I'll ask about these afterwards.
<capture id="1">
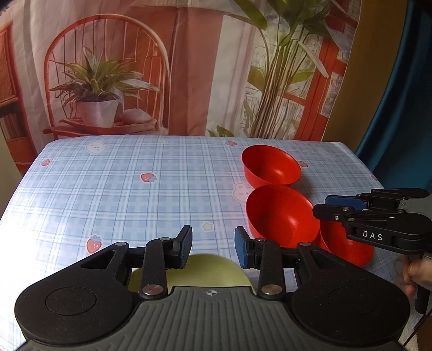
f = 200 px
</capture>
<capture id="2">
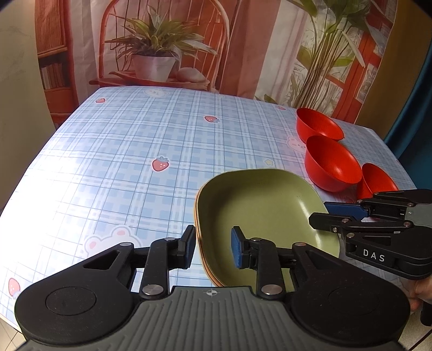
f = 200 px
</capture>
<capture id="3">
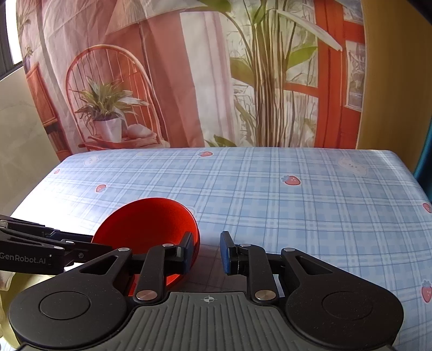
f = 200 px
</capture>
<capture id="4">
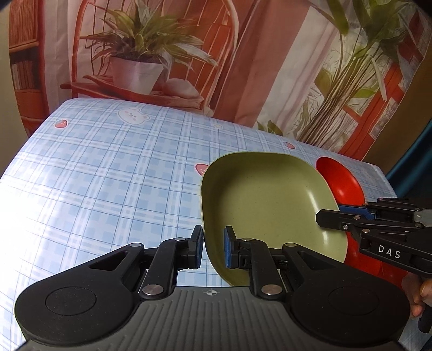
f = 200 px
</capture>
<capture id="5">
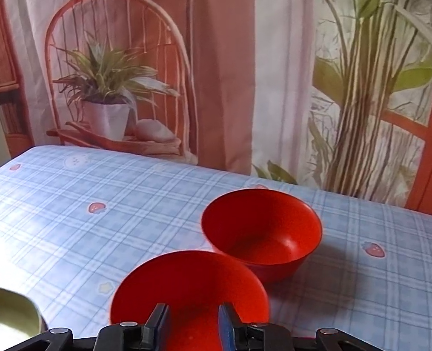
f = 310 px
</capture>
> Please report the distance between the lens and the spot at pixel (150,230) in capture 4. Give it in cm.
around 21.8 cm
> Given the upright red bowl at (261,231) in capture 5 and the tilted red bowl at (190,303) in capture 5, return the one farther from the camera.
the upright red bowl
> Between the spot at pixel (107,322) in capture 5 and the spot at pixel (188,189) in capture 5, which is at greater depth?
the spot at pixel (188,189) in capture 5
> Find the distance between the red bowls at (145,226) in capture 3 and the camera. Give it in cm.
around 19.9 cm
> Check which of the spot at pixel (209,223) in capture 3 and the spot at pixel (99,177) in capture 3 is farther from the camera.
the spot at pixel (99,177) in capture 3
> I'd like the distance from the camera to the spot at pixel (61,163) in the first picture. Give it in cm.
around 36.7 cm
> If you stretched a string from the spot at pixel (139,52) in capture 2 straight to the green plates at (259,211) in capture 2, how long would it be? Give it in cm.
around 59.1 cm
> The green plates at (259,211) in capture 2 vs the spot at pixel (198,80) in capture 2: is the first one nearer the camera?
yep
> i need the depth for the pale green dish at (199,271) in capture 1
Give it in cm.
around 23.2 cm
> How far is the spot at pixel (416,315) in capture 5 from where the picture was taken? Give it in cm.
around 25.5 cm
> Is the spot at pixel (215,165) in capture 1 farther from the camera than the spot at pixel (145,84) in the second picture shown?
nope
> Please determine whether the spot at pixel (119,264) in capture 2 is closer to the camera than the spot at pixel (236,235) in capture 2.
yep
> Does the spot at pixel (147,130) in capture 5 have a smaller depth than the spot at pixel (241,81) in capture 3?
nope
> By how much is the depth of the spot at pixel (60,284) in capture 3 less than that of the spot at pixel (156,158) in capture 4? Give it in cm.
24.0 cm
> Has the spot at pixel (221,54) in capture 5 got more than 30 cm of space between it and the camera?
yep
